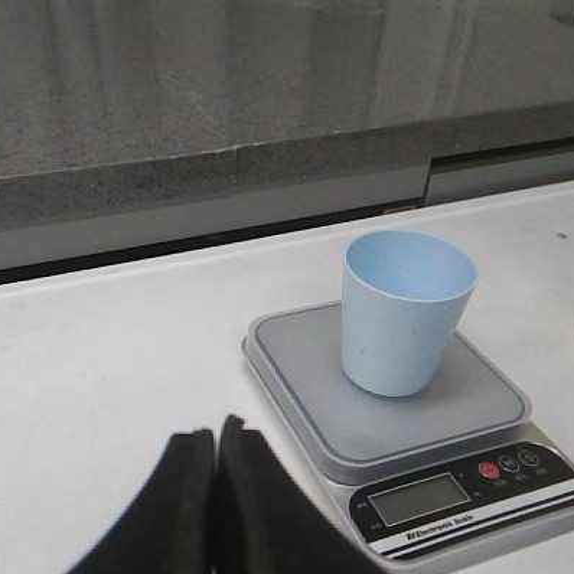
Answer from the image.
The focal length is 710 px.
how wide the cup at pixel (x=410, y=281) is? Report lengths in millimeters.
I'd say 66 mm.
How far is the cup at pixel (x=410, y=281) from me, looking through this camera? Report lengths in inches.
Estimated at 17.3 in.
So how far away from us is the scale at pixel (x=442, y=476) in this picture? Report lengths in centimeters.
41.1 cm from the camera.
